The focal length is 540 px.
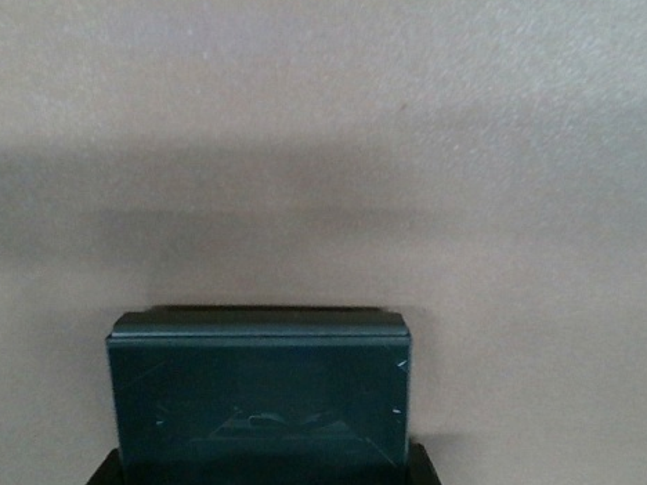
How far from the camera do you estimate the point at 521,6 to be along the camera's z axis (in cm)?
12.3

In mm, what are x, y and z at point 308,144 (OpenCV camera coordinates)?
(-4, -24, 131)

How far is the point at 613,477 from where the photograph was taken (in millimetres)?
147

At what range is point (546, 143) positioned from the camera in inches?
5.09

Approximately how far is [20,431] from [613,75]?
0.596 ft

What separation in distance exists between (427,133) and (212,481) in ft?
0.328

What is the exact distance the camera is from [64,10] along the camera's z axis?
0.125 metres

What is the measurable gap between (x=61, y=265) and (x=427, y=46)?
107 mm

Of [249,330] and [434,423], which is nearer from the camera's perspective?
[249,330]

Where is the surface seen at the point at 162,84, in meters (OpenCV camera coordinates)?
(-0.039, -0.038, 0.128)

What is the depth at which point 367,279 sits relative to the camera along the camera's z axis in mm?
137

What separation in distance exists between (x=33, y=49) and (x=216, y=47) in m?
0.044

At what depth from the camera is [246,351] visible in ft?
0.401

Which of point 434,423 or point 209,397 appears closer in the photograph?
point 209,397

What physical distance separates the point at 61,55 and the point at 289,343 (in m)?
0.088

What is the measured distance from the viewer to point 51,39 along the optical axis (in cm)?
12.6

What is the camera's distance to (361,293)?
5.43 inches

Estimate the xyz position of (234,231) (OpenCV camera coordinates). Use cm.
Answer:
(-2.3, -0.3, 13.5)

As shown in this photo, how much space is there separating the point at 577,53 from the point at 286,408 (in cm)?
10.6

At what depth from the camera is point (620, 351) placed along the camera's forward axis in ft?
0.458
